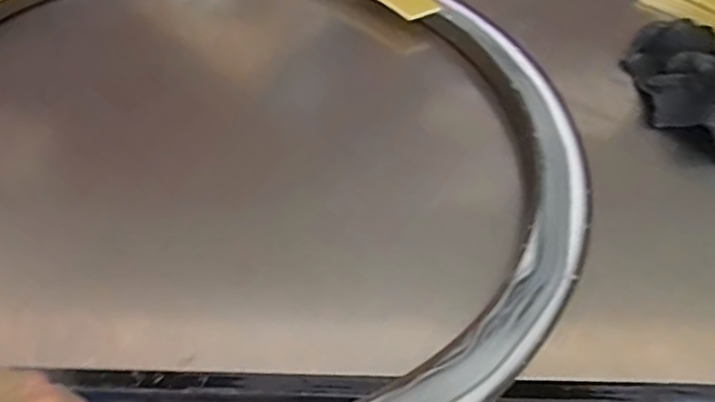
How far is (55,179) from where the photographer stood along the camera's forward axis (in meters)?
0.660

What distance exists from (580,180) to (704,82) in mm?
158

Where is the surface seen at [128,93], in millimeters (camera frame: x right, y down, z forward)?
(-276, -129, 679)

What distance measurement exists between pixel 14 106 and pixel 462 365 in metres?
0.529

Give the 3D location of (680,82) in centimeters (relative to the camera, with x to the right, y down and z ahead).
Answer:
(27.0, -10.1, 58.7)

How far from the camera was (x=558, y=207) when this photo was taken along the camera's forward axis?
1.550 ft

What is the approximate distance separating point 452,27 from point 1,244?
56.0cm

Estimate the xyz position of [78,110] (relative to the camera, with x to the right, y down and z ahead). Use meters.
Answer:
(-0.330, -0.108, 0.655)

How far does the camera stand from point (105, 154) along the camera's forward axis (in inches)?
27.27

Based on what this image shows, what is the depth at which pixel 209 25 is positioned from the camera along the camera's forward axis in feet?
2.277

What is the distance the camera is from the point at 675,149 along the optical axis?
1.921 feet

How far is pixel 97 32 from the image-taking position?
631mm

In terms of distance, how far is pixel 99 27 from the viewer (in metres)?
0.634

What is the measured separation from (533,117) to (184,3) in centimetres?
40.5

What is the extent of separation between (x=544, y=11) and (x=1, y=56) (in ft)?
3.697

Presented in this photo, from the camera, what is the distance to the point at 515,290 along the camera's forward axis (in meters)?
0.419

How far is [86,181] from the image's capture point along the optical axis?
0.691 metres

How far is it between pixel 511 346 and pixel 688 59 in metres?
0.366
